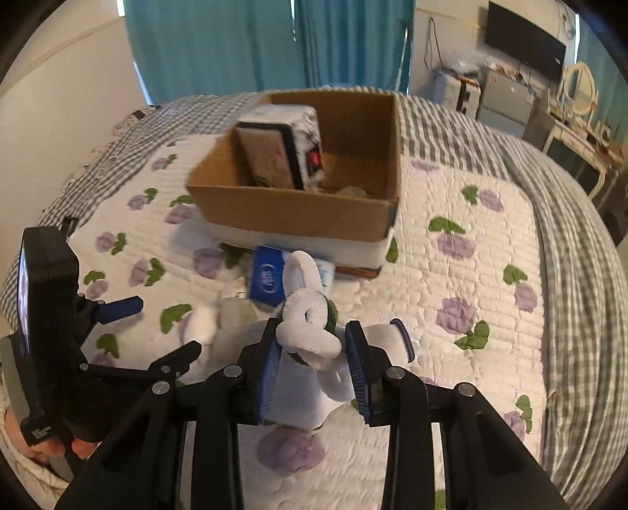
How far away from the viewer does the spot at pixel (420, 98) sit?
about 437 millimeters
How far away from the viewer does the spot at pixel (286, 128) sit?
about 199 millimeters
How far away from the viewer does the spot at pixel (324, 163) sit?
about 338 millimeters
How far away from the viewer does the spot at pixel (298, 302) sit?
about 110 millimeters
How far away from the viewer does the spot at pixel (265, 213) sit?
about 184 millimeters
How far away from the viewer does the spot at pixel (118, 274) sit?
about 278 millimeters
